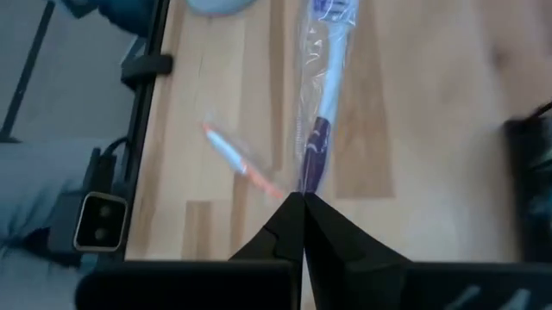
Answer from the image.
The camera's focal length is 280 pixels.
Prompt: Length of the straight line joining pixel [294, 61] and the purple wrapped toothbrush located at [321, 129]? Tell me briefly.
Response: About 7.1 inches, straight-line.

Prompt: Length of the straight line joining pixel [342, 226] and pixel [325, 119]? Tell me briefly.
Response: About 2.2 inches, straight-line.

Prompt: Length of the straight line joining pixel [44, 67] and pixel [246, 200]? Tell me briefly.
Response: About 74.6 inches, straight-line.

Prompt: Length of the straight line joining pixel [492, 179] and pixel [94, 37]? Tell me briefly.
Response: About 74.9 inches, straight-line.

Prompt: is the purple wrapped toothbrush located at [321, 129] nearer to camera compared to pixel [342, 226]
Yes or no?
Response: No

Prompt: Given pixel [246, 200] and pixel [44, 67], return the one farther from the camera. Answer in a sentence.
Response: Pixel [44, 67] is farther.

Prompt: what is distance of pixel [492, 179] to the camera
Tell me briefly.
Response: 8.2 inches or so.

